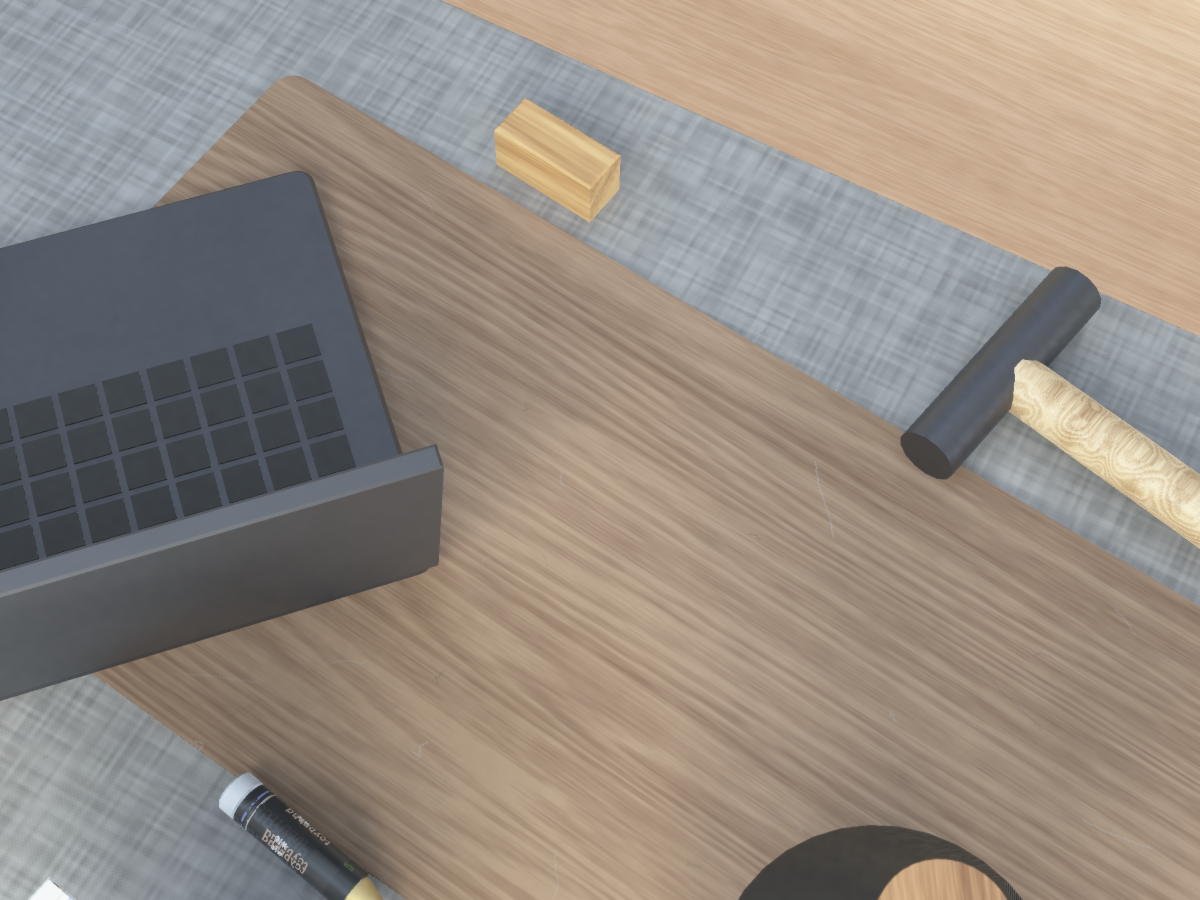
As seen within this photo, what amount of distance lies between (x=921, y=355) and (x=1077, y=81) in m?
0.450

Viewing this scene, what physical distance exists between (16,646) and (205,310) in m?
0.214

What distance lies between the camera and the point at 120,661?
2.395 feet

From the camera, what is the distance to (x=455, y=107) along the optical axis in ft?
2.841

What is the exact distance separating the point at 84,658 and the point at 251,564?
11.5cm

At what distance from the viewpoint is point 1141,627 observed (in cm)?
74.8

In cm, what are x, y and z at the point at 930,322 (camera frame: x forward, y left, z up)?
(81.6, -14.8, 5.7)

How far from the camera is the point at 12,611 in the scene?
0.570m

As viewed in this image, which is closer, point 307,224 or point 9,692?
point 9,692

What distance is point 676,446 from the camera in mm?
783

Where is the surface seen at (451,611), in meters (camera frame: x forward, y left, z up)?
(0.747, 0.061, -0.066)

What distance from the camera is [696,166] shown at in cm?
85.3

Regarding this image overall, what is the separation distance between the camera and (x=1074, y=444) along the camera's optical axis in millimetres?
766

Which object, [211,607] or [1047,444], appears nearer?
[211,607]

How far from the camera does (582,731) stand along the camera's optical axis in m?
0.725

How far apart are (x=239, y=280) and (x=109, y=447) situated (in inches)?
3.76

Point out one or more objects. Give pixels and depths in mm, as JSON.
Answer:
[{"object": "hammer", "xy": [1051, 408], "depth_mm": 767}]

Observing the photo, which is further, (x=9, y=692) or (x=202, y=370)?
(x=202, y=370)
